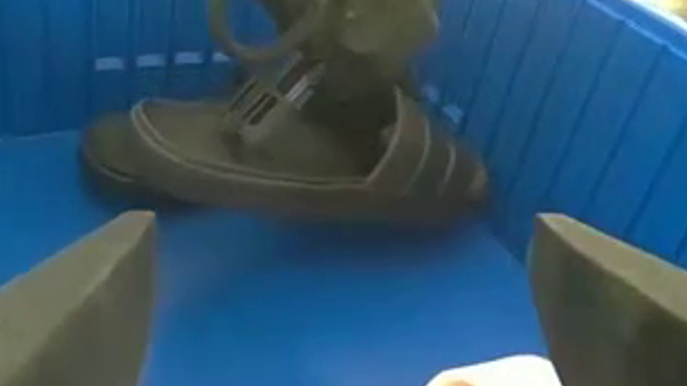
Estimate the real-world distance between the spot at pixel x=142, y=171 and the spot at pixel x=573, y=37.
28.1 centimeters
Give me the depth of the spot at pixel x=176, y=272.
45.7 centimeters
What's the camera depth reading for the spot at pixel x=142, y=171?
45.5 centimeters
